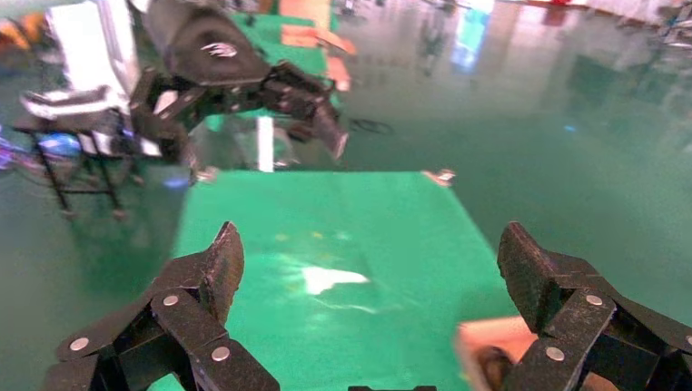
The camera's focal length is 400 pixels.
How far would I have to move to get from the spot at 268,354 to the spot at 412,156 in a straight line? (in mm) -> about 2311 millimeters
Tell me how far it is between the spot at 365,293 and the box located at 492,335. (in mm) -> about 204 millimeters
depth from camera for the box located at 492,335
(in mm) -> about 581 millimeters
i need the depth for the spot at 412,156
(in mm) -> about 2732 millimeters
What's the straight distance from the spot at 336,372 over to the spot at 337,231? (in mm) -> about 300 millimeters
